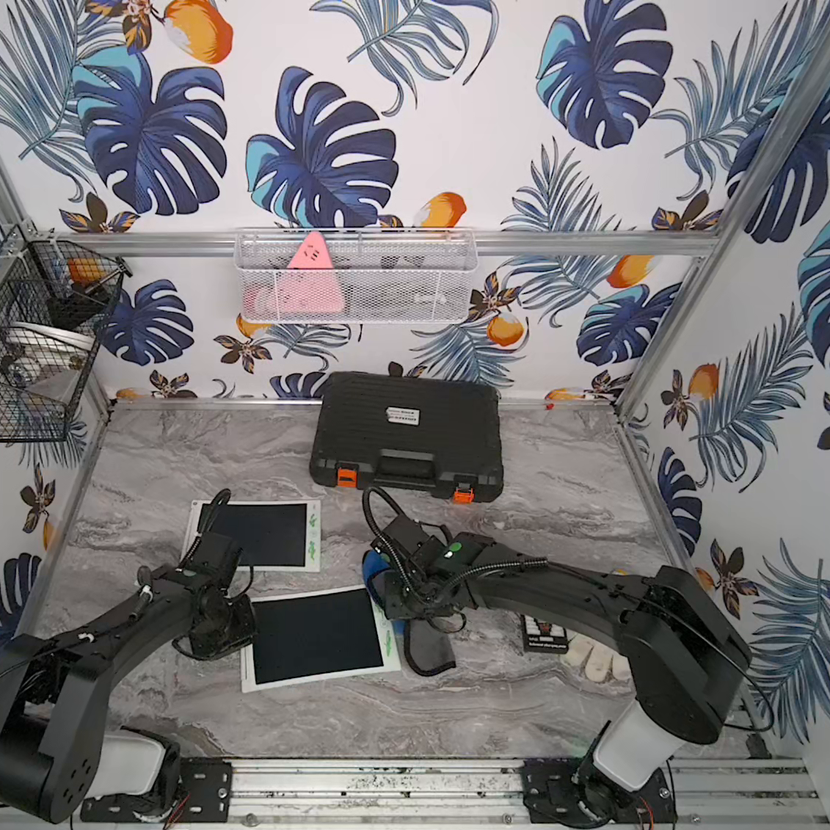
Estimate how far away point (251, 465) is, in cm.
113.4
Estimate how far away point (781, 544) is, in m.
0.826
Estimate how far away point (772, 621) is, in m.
0.848
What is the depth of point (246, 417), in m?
1.224
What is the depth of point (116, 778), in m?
0.569
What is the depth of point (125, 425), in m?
1.205
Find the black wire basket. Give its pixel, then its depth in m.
(17, 363), 0.848 m
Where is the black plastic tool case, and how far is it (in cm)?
(391, 431), 110.9 cm
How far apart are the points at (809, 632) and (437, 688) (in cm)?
52.9
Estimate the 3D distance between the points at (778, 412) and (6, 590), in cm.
126.7
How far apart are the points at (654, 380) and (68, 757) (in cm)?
122.1
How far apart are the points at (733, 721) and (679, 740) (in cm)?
47.2
